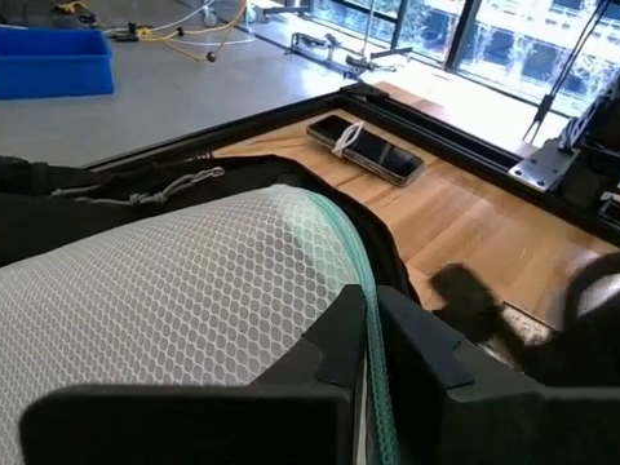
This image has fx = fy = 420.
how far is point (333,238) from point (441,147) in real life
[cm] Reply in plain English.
Point (441,147) and point (333,238) sit about 50.6 cm from each other.
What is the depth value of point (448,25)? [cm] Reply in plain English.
The estimated depth of point (448,25) from the camera is 301.7 cm.
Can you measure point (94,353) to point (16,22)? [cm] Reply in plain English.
The segment joining point (94,353) and point (16,22) has a length of 328.8 cm.
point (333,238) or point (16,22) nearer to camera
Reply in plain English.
Between point (333,238) and point (16,22), the one that comes first in depth is point (333,238).
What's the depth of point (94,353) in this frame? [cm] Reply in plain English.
The estimated depth of point (94,353) from the camera is 15.0 cm.
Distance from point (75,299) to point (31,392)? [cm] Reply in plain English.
The vector from point (31,392) to point (75,299) has a length of 3.6 cm.
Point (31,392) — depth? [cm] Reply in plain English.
The range from the camera to point (31,392) is 15.5 cm.
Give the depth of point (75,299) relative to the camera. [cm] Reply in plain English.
Measured from the camera, point (75,299) is 16.6 cm away.
